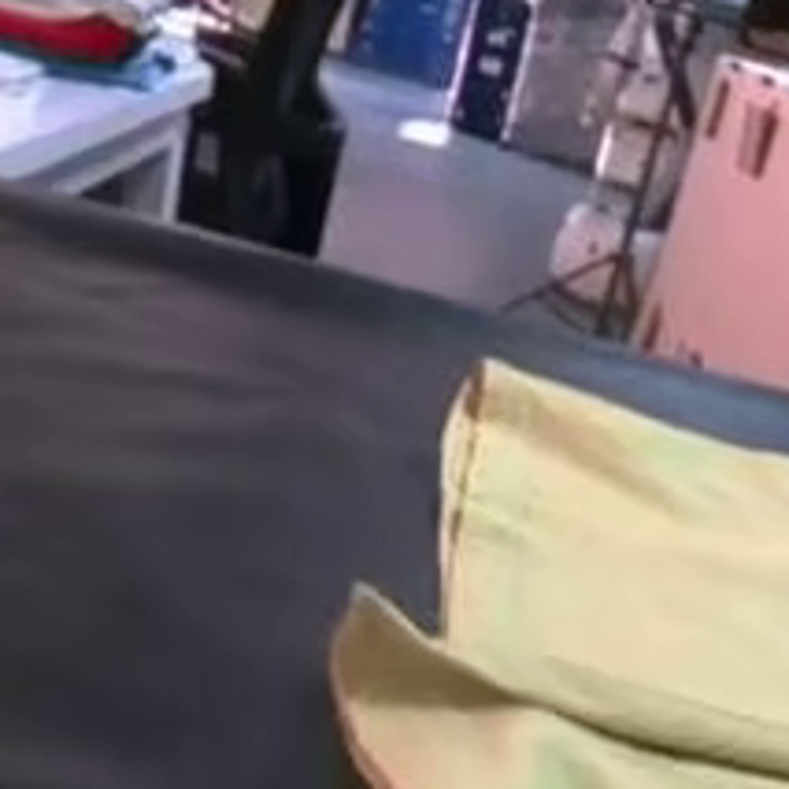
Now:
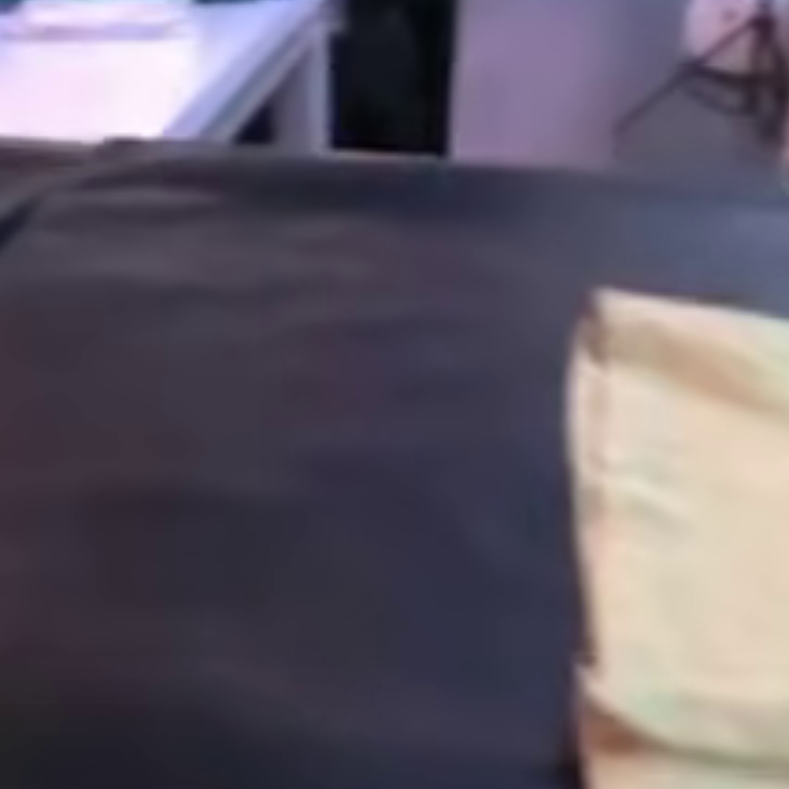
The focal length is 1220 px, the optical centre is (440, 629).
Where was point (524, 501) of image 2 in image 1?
[236, 568]
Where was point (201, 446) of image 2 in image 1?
out of view
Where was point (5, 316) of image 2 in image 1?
out of view
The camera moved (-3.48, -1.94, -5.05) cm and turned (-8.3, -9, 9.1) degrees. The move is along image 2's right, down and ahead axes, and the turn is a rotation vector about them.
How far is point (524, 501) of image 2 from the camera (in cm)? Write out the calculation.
Same point in image 1: (236, 568)
Lens distortion: small
Without the rotation = (236, 568) rotated by (8.3, 9, -9.1) degrees = (406, 409)
Parallax in x = 406 - 524 = -118 px
Pixels from centre = 406 - 440 = -34 px
Depth = (focal length * move right - pixels from centre * move ahead) / parallax = (1220 * (-3.48) - (-34) * (-5.05)) / (-118) = (-4245.6 - 171.7) / (-118) = -4417.3 / (-118) = 37.4 cm
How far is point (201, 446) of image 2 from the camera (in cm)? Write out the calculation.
Same point in image 1: out of view, so can't triangulate
Depth ≈ 39.9 cm
